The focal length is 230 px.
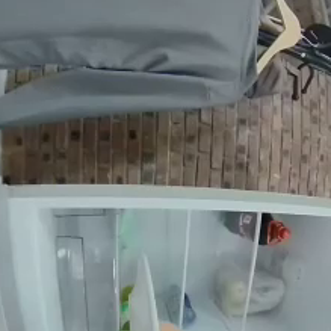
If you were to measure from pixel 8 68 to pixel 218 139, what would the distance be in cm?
83.6

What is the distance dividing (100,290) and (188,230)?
42.8 cm

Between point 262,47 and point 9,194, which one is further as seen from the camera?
point 262,47

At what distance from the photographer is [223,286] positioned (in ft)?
2.41

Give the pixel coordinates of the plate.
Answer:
(147, 321)

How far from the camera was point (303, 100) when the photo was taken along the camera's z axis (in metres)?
1.15

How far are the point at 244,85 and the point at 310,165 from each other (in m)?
0.82

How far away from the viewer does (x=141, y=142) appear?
100.0 centimetres

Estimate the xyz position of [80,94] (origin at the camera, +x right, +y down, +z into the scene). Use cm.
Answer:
(-18.0, -16.0, 49.3)

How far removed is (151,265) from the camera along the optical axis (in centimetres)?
79.3

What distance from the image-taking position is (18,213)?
1.139ft

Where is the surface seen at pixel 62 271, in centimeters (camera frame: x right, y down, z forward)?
(-23.9, 23.2, 45.3)

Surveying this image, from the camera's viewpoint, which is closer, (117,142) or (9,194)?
(9,194)

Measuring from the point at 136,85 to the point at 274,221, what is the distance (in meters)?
0.48

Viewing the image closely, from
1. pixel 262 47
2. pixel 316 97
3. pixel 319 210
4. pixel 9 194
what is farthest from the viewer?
pixel 316 97

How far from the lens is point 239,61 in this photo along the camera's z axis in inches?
21.25

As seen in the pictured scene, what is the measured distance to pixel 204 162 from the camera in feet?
3.40

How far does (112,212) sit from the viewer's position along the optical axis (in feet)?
1.59
